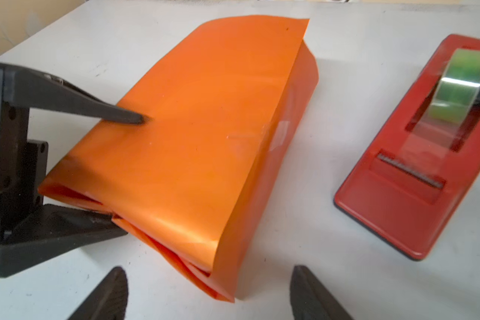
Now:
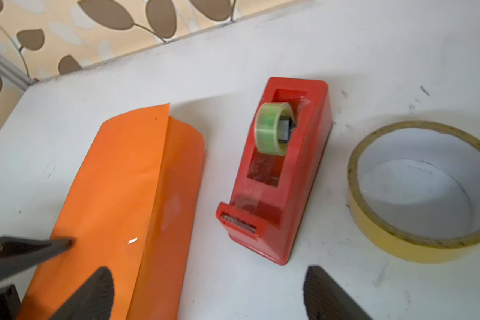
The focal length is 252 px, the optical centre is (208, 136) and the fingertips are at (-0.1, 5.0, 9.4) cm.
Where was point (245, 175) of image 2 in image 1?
[400, 128]
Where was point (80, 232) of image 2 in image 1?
[158, 113]
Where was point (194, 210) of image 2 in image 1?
[283, 158]
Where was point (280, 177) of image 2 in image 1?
[465, 141]
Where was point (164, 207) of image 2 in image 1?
[278, 124]
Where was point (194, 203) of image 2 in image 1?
[285, 150]
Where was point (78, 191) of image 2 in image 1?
[160, 74]
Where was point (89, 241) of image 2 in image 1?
[170, 125]
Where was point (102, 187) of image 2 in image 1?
[195, 77]
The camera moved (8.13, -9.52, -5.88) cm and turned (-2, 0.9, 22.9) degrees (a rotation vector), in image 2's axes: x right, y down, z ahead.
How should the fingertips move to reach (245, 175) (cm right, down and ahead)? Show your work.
Same point in image 1: (400, 128)
Lens distortion: small
Without the rotation = (400, 128) rotated by (2, -0.9, -22.9) degrees = (375, 47)
Disparity in x = 375 - 245 = 130 px
Pixels from centre = 375 - 208 = 167 px
Depth = (focal length × move right - pixels from centre × move ahead) / disparity = (252 × 8.13 - 167 × (-5.88)) / 130 = (2048.76 - (-981.96)) / 130 = 3030.72 / 130 = 23.3 cm
Right of the camera ≈ 3.4 cm
Down from the camera ≈ 3.3 cm
From the fingertips = (right, down, depth) - fingertips = (3.4, 3.3, 23.3) - (-0.1, 5.0, 9.4) = (3.5, -1.7, 13.9) cm
Between the fingers? no
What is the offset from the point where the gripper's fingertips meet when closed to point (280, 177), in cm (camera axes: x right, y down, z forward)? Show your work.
Same point in image 1: (465, 141)
Lens distortion: small
Without the rotation = (465, 141) rotated by (2, -0.9, -22.9) degrees = (439, 34)
Disparity in x = 439 - 280 = 159 px
Pixels from centre = 439 - 208 = 231 px
Depth = (focal length × move right - pixels from centre × move ahead) / disparity = (252 × 8.13 - 231 × (-5.88)) / 159 = (2048.76 - (-1358.28)) / 159 = 3407.04 / 159 = 21.4 cm
Right of the camera ≈ 6.1 cm
Down from the camera ≈ 3.2 cm
From the fingertips = (right, down, depth) - fingertips = (6.1, 3.2, 21.4) - (-0.1, 5.0, 9.4) = (6.2, -1.8, 12.0) cm
Between the fingers? no
